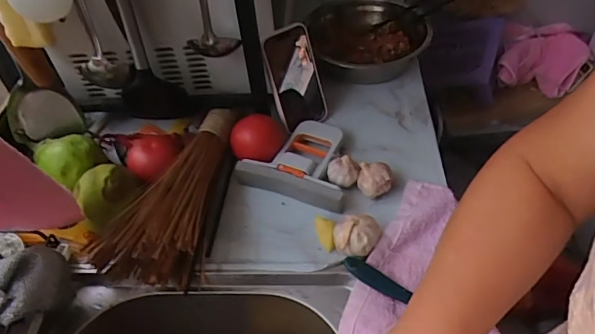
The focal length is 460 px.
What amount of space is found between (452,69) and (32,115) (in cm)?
84.2

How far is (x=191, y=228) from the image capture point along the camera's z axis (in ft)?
1.607

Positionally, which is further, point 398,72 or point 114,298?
point 398,72

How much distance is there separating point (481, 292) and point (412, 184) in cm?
30.3

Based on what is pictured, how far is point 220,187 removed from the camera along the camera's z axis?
23.09 inches

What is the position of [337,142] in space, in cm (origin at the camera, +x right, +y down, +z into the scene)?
(5.5, -3.3, 63.0)

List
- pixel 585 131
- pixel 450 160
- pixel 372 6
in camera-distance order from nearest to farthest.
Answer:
pixel 585 131
pixel 372 6
pixel 450 160

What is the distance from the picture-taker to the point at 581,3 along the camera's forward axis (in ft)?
3.885

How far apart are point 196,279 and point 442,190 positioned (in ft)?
1.052

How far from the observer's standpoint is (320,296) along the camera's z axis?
0.517 m

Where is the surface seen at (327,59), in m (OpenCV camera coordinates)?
(0.044, -0.159, 0.685)

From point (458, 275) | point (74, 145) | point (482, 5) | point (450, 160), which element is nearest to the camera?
point (458, 275)

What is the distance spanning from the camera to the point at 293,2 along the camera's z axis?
1029 millimetres

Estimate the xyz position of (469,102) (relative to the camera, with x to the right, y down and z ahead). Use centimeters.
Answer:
(41.1, -15.4, 110.1)

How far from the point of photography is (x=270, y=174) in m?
0.594

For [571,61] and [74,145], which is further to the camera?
[571,61]

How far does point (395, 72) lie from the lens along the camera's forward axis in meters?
0.711

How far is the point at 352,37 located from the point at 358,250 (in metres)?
0.386

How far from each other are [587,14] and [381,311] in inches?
45.17

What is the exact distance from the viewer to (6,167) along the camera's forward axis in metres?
0.432

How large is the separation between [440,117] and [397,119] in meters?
0.494

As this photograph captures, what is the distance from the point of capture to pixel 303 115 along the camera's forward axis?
0.659 m

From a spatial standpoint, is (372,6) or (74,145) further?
(372,6)
